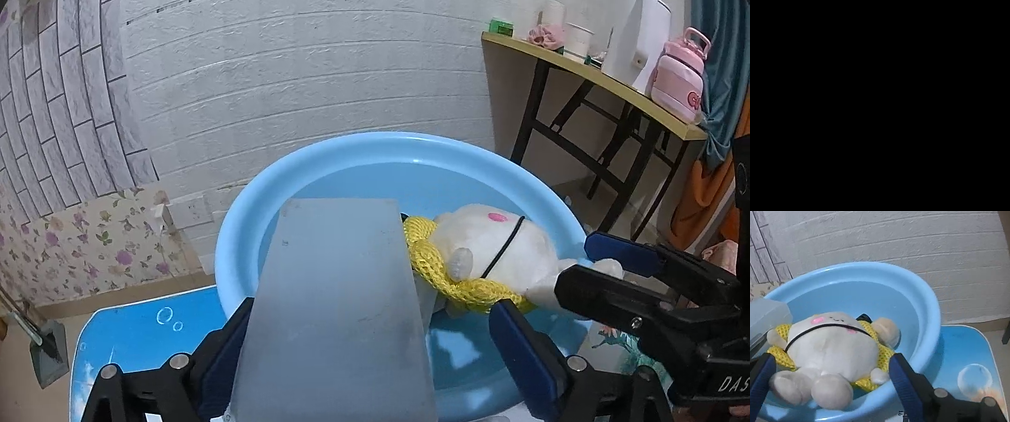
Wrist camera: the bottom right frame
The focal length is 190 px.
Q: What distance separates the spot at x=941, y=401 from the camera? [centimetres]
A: 7.5
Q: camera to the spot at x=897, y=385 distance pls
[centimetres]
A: 10.4
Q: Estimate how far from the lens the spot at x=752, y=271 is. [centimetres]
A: 76.1
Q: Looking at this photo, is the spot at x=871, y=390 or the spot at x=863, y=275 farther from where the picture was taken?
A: spot at x=863, y=275
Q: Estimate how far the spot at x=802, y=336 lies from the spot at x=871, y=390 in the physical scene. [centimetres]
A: 6.7
